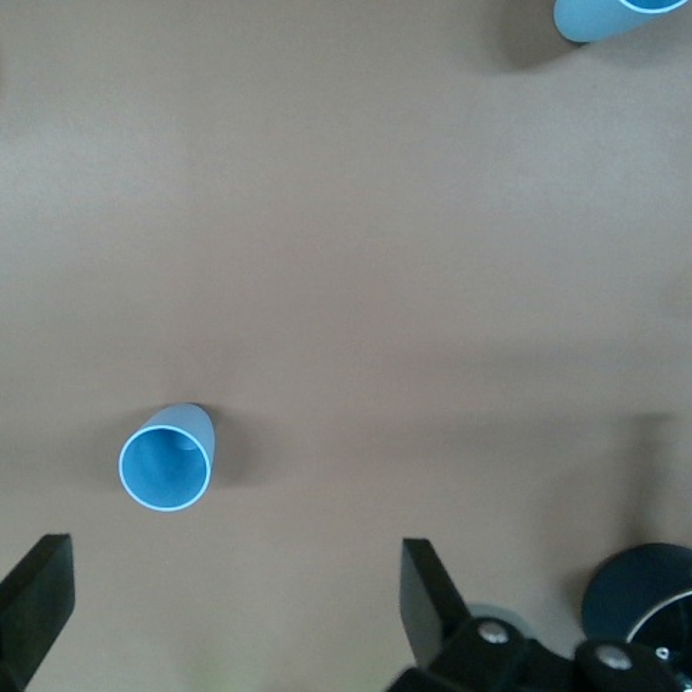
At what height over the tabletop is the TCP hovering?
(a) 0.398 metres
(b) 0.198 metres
a
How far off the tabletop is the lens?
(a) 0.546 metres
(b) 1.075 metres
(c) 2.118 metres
a
